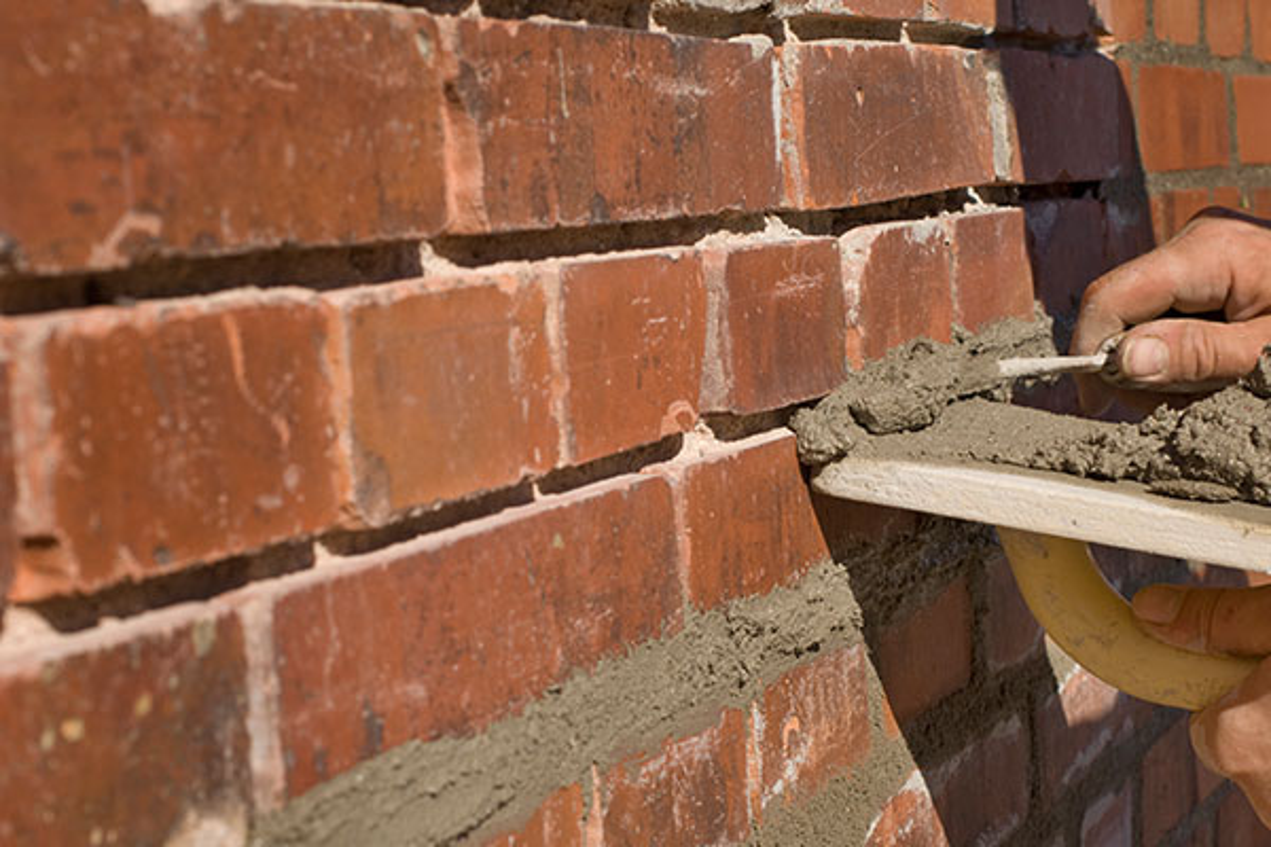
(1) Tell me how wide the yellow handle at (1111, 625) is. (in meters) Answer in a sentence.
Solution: The span of the yellow handle at (1111, 625) from edge to edge is 0.03m.
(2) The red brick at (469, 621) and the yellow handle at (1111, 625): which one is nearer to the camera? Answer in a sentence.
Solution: For the red brick at (469, 621) versus the yellow handle at (1111, 625), closer to the camera is the red brick.
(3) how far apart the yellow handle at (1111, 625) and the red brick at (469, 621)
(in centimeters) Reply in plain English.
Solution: Straight-line distance, the yellow handle at (1111, 625) to the red brick at (469, 621): 34cm.
